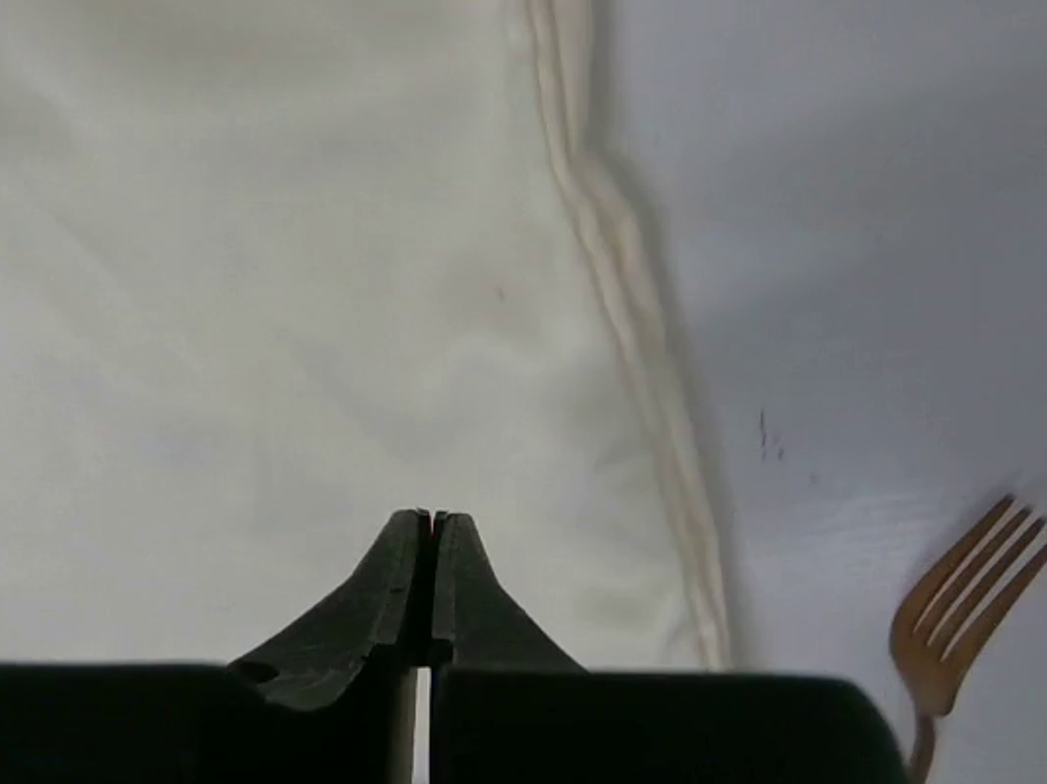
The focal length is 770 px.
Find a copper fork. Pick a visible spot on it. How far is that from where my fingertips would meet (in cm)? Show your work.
Where the fingertips would meet: pixel (434, 530), depth ~ 14.9 cm
Copper fork: pixel (942, 628), depth ~ 21.5 cm
Forward = object depth - fingertip depth = 21.5 - 14.9 = 6.6 cm
Right of the fingertips ~ 14.0 cm
Down from the fingertips ~ 3.6 cm
Straight-line distance = sqrt(forward**2 + right**2 + down**2) = sqrt(6.6**2 + 14.0**2 + 3.6**2) = 15.9 cm
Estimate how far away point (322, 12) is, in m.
0.201
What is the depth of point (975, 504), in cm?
20.3
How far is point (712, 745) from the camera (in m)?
0.031
